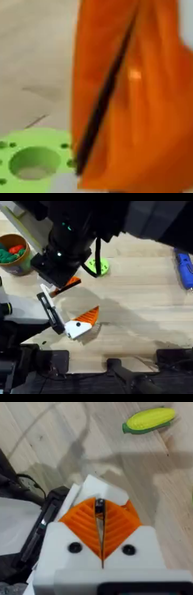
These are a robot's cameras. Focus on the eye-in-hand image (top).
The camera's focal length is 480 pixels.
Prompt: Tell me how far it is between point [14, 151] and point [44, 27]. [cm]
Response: Estimated: 24.0 cm.

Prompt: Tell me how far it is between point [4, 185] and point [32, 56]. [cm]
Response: Estimated: 21.1 cm.

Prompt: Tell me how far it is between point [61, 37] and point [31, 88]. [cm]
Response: Estimated: 10.5 cm.

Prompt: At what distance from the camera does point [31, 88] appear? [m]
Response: Looks like 0.499 m.

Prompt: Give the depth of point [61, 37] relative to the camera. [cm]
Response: It's 58.1 cm away.

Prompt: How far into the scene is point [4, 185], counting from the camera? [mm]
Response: Estimated at 364 mm.

